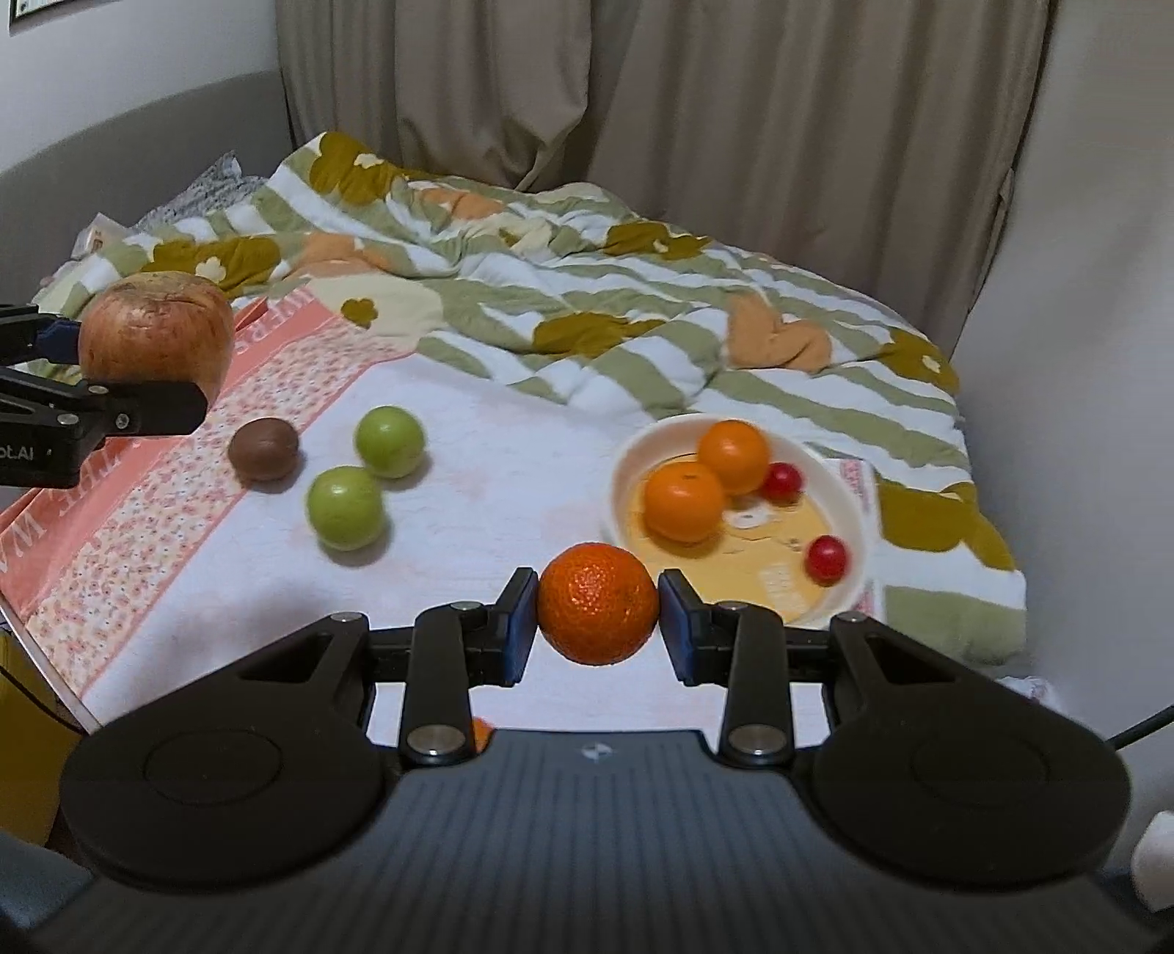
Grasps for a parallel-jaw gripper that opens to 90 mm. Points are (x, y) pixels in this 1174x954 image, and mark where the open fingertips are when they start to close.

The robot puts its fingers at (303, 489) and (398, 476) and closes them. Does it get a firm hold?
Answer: No

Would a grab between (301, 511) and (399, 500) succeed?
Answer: Yes

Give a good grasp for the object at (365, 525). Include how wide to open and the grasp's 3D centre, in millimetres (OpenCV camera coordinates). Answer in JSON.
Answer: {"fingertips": [[299, 537], [399, 503]], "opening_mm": 75, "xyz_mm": [-165, 46, 343]}

